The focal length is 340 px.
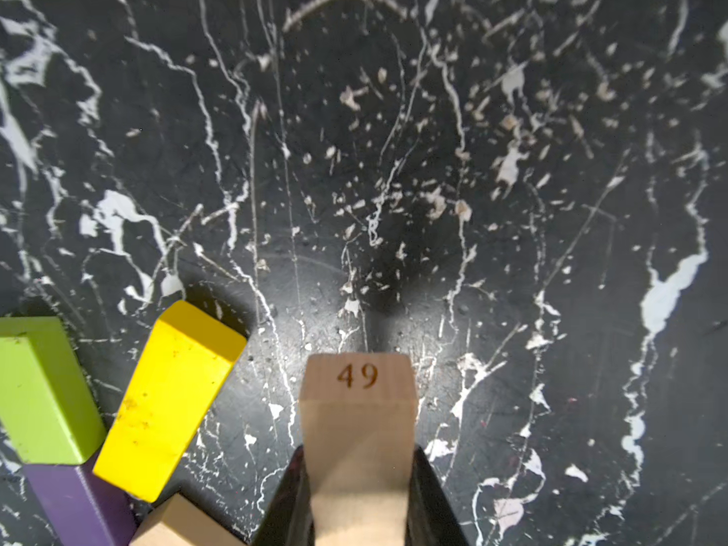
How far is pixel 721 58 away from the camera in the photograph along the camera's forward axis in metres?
0.09

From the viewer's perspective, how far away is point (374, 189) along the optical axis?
0.11 m

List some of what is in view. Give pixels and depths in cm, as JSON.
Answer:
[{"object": "yellow block", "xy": [169, 397], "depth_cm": 12.7}]

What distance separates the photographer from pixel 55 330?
135mm

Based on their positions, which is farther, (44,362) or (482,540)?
(44,362)

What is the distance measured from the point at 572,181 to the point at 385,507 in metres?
0.10

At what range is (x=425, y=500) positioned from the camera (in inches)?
2.77

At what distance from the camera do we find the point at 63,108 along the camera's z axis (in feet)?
0.35

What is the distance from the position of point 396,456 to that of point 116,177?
12.2 cm

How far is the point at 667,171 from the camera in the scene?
0.328ft

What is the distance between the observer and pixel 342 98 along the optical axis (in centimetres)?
10.0

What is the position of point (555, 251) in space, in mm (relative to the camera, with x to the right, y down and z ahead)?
(64, -7, 111)

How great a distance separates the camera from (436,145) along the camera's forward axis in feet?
0.34

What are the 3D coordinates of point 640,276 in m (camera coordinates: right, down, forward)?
(0.092, 0.001, 0.112)

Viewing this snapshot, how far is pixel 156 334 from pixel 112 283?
0.105ft

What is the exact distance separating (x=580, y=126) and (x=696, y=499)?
15.9cm

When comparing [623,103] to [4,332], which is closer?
[623,103]

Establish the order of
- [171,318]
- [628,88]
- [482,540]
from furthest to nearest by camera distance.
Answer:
[171,318] > [628,88] > [482,540]
